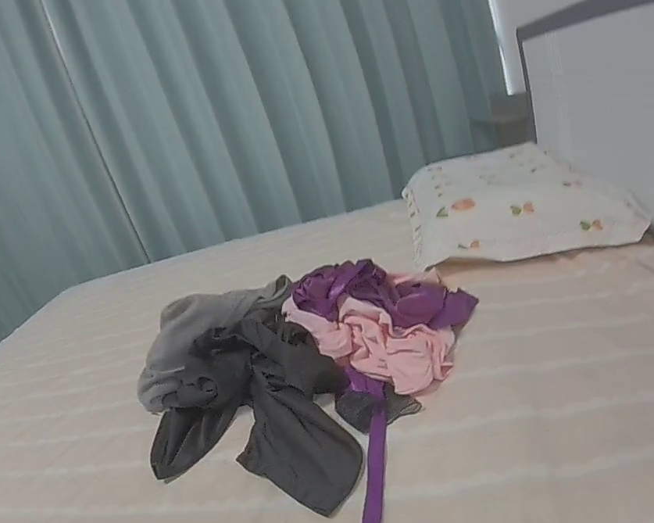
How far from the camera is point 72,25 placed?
4.988ft

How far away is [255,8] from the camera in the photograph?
1.478 meters

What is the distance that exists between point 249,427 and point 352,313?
0.660 ft

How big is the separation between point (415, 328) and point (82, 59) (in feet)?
6.183

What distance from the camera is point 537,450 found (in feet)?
1.133

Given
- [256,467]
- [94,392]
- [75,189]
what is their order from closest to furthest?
[256,467], [94,392], [75,189]

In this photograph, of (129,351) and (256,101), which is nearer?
(129,351)

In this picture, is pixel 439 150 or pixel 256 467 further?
pixel 439 150

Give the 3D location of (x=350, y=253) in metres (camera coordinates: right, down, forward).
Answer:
(0.056, -0.019, 0.984)

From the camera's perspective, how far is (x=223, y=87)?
5.252 feet

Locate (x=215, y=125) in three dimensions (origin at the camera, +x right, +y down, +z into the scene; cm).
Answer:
(-44.9, -58.0, 165.9)

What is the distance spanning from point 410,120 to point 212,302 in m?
1.283

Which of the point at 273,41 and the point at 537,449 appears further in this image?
the point at 273,41

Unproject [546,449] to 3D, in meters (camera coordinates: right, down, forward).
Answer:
(0.219, 0.168, 0.343)

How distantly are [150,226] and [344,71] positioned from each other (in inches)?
43.65

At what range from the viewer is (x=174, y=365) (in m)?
0.571

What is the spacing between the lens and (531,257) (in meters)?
0.711

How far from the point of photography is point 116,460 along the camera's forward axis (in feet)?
1.530

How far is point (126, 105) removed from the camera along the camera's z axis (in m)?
1.652

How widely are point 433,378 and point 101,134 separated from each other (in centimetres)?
184.4

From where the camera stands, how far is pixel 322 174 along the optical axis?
5.554 feet

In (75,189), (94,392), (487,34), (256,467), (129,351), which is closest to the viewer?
(256,467)

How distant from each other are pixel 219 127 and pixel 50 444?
1.424m
